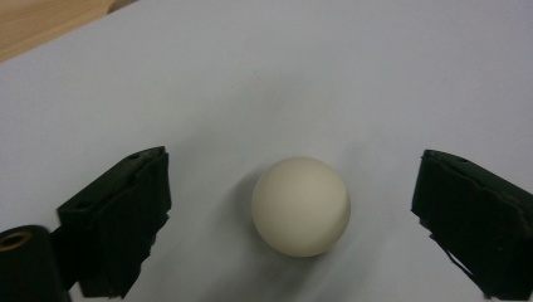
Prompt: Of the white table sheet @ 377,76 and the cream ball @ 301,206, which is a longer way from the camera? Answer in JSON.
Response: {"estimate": "white table sheet"}

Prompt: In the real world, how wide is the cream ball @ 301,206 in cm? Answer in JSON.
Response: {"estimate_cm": 3.7}

